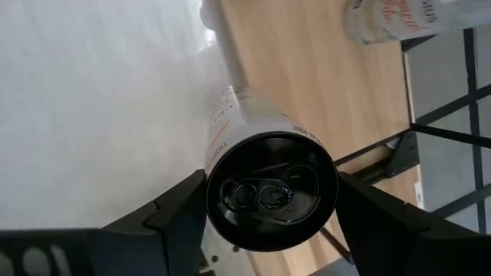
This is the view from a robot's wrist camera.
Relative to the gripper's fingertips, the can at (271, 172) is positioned 0.00 m left, 0.01 m up and 0.01 m back.
